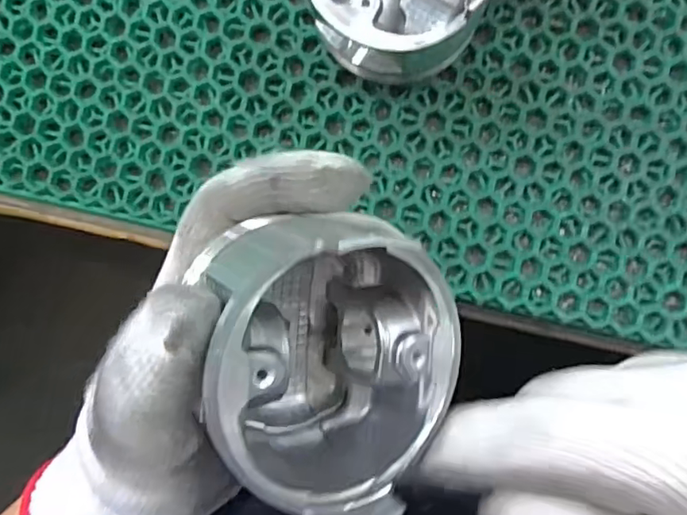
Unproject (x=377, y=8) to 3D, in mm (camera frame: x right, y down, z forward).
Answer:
(12, -89, 204)

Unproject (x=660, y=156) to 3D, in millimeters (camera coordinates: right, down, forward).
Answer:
(133, -43, 244)

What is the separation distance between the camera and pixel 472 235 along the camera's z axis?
0.250 m

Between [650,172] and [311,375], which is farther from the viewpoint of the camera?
[650,172]

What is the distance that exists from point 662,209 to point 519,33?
0.096 m

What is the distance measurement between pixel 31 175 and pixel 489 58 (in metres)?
0.208

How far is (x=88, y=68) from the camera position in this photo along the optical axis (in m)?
0.256

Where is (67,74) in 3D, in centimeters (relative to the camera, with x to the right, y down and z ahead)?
(-12.4, -8.2, 25.7)

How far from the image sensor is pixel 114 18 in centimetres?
25.6

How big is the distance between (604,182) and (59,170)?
237 mm

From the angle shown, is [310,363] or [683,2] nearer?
[310,363]

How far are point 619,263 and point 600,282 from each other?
0.011m

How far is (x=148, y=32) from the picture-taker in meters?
0.255

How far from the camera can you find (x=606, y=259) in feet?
0.804

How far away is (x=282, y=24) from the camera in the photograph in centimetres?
25.2

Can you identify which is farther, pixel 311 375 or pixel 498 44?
pixel 498 44

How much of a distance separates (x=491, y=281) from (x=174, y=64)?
16.8 centimetres

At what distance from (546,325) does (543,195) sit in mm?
56

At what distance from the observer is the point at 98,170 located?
25.7 cm

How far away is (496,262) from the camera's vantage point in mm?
251

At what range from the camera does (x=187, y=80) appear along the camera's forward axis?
25.5 centimetres
